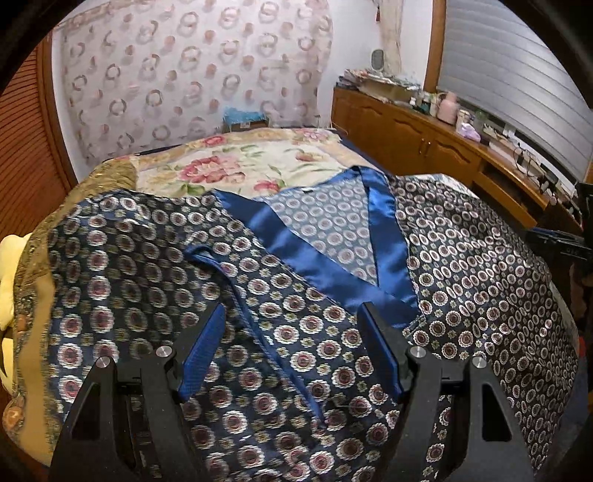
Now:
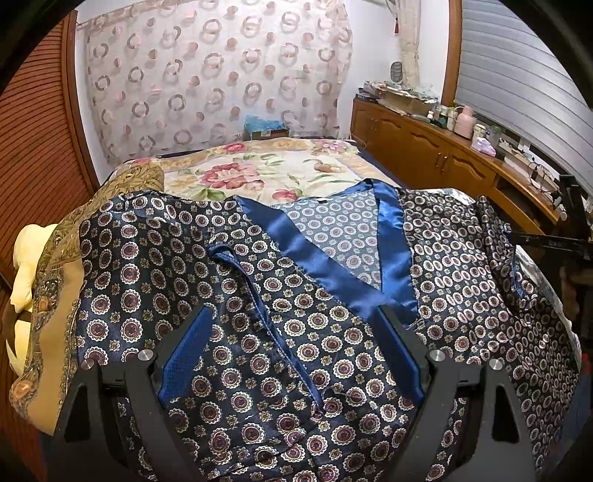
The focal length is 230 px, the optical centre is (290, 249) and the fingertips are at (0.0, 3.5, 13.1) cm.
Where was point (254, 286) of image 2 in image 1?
[237, 289]
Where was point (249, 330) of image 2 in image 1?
[235, 340]
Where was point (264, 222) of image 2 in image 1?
[245, 216]
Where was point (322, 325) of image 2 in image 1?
[317, 329]
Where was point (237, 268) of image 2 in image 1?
[217, 270]
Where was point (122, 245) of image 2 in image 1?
[90, 254]
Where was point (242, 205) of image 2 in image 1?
[221, 200]
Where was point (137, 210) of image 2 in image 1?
[106, 213]
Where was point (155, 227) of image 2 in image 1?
[126, 231]
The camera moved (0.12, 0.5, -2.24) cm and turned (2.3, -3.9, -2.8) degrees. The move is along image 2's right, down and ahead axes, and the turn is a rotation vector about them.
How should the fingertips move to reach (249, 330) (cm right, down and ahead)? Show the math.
Same point in image 1: (235, 340)
Lens distortion: too large to triangulate
Estimated depth ≈ 17.6 cm
Right of the camera ≈ -3.4 cm
Down from the camera ≈ 6.5 cm
Offset = (right, down, depth) - fingertips = (-3.4, 6.5, 17.6) - (0.0, 3.5, 13.1) = (-3.4, 3.0, 4.5) cm
Is that point where the fingertips would close? no
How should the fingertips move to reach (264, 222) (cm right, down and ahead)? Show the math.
Same point in image 1: (245, 216)
Lens distortion: small
With the camera's turn undone = (245, 216) rotated by (-2.3, 3.9, 2.8) degrees = (263, 224)
Shift in y = 224 - 222 = 2 px, too small to triangulate
Estimated depth ≈ 26.3 cm
Right of the camera ≈ -3.1 cm
Down from the camera ≈ -3.2 cm
Offset = (right, down, depth) - fingertips = (-3.1, -3.2, 26.3) - (0.0, 3.5, 13.1) = (-3.1, -6.7, 13.2) cm
Is that point where the fingertips would close? no
